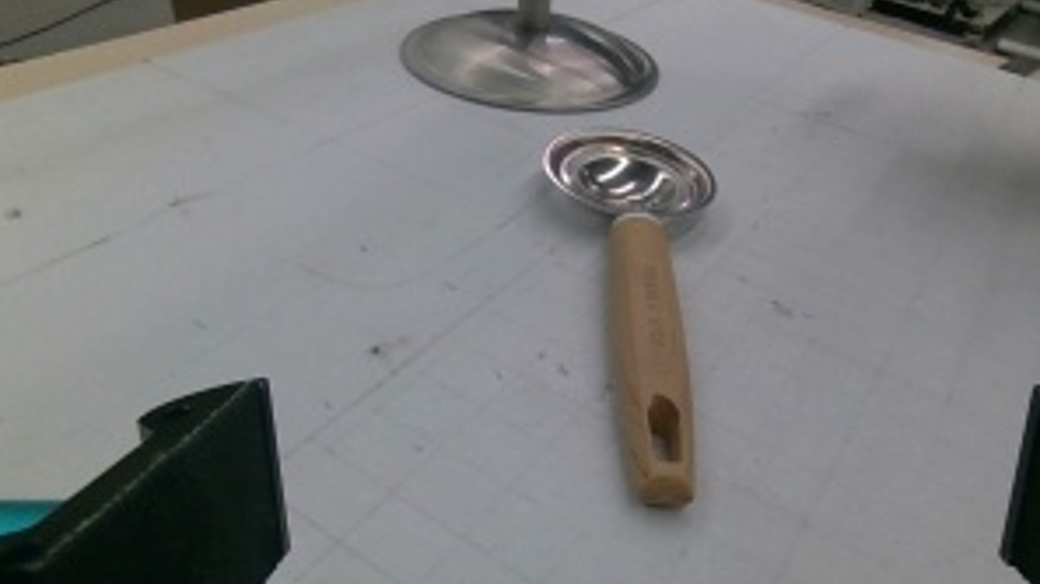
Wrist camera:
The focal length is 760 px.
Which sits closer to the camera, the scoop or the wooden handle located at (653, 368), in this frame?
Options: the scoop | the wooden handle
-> the wooden handle
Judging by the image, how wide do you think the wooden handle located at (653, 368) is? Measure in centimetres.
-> 2.0 centimeters
